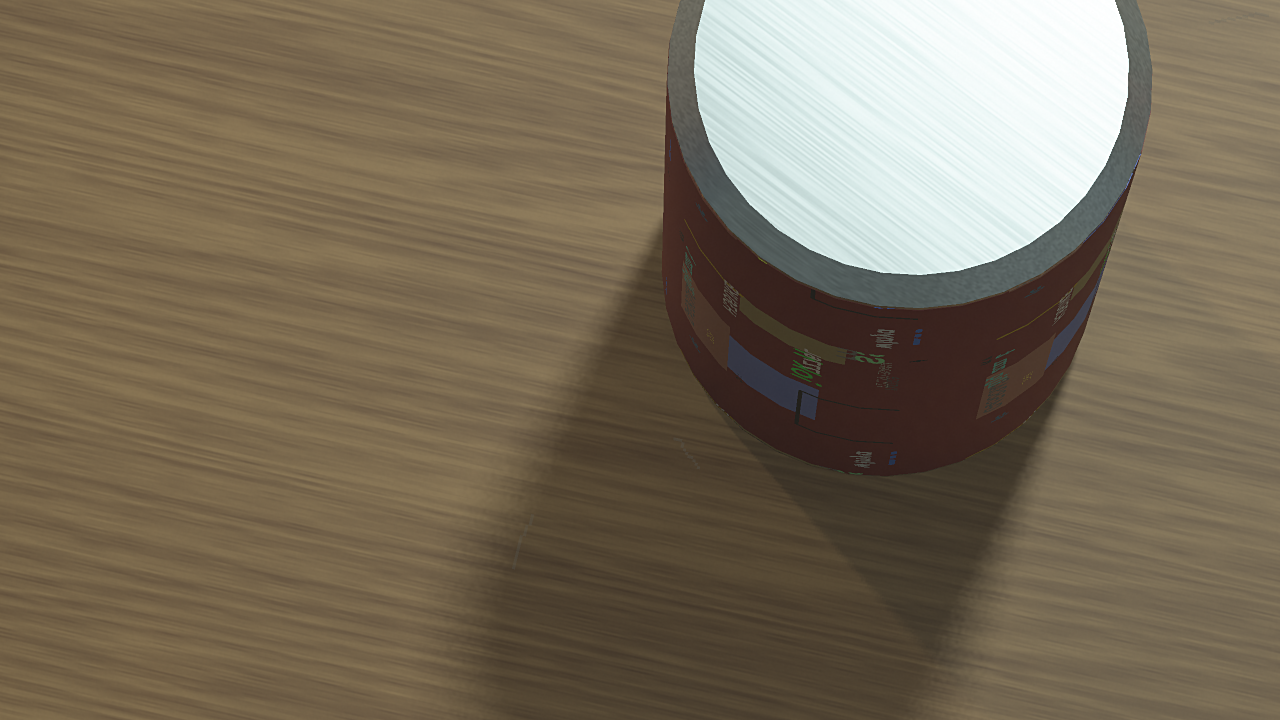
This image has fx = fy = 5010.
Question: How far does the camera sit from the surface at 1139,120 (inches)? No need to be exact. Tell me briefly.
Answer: Close to 30 inches.

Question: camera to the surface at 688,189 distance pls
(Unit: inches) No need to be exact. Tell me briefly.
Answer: About 30 inches from the camera.

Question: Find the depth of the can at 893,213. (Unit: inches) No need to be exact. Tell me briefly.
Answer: Roughly 30 inches.

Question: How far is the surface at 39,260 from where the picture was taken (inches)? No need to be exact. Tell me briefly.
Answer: About 34 inches from the camera.

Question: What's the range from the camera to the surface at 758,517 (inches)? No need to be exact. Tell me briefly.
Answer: Roughly 34 inches.

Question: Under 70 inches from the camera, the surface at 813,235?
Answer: Yes.

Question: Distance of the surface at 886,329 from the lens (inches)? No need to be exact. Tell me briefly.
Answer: Roughly 30 inches from the viewpoint.

